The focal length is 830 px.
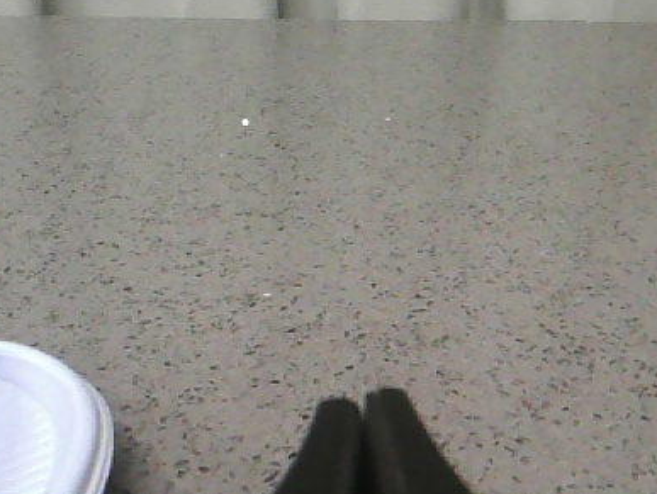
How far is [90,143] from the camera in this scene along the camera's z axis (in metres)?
0.400

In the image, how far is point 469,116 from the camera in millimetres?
431

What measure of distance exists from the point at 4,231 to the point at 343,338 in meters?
0.147

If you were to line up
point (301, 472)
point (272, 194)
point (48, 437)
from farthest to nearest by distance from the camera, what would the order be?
point (272, 194), point (48, 437), point (301, 472)

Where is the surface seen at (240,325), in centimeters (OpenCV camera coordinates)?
(-2.8, 2.5, 26.9)

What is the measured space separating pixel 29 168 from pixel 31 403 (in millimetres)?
194

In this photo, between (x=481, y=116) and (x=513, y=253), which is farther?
(x=481, y=116)

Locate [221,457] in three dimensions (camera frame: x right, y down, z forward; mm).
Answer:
(-27, 54, 217)

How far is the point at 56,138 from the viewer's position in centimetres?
40.6

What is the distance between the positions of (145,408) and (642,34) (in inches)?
18.58

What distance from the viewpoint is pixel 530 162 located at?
0.380 meters

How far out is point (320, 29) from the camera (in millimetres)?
582

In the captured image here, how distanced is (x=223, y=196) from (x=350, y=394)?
0.138 meters

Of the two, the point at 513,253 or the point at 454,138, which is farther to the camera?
the point at 454,138

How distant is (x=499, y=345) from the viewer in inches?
10.11

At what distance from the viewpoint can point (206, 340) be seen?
0.261m

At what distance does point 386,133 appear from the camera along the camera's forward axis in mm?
412

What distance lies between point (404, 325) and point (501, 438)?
57 mm

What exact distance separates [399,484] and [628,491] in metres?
0.139

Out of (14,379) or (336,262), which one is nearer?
(14,379)

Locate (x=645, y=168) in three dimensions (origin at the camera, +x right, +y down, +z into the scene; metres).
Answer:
(0.144, -0.035, 0.372)

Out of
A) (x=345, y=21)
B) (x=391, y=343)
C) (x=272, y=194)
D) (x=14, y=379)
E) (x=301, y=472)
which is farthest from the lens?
(x=345, y=21)

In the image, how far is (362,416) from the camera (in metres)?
0.106
